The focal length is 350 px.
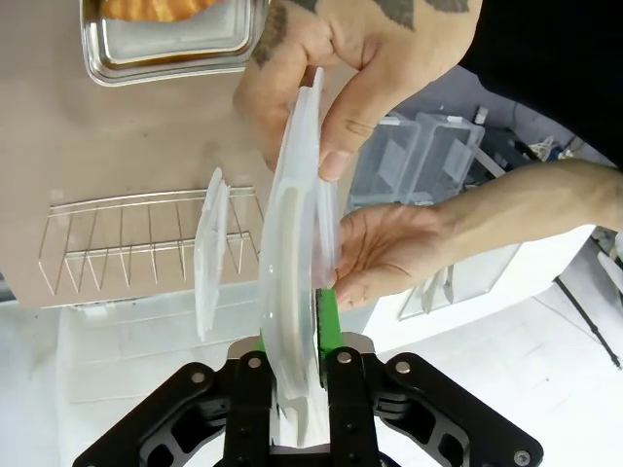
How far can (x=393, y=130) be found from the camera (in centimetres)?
154.3

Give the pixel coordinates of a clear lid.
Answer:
(293, 224)

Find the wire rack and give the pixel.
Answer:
[118,244]

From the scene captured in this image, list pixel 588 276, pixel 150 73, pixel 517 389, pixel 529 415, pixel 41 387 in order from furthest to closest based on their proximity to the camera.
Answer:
pixel 588 276, pixel 517 389, pixel 529 415, pixel 41 387, pixel 150 73

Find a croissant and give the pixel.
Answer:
[157,9]

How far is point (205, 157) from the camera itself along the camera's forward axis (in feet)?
1.448

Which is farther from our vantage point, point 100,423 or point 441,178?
point 441,178

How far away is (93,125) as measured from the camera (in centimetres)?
35.1

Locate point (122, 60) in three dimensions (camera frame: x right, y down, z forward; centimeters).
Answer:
(-20.6, -19.6, 31.4)

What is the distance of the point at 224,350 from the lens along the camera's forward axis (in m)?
1.560

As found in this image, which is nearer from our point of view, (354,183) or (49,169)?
(49,169)

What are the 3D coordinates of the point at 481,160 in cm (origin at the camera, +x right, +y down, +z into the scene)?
(91.2, -43.3, 172.7)

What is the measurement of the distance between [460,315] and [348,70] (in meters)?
0.995

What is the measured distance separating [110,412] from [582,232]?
2122 mm

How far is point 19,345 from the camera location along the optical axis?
122.9 cm

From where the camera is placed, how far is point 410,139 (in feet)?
5.063

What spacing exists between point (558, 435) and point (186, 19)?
2.098 metres

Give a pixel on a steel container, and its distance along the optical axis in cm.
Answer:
[166, 53], 33.2 cm

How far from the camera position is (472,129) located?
164.2 centimetres

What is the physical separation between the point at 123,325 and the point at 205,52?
1.575 metres

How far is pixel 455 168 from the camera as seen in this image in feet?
5.925
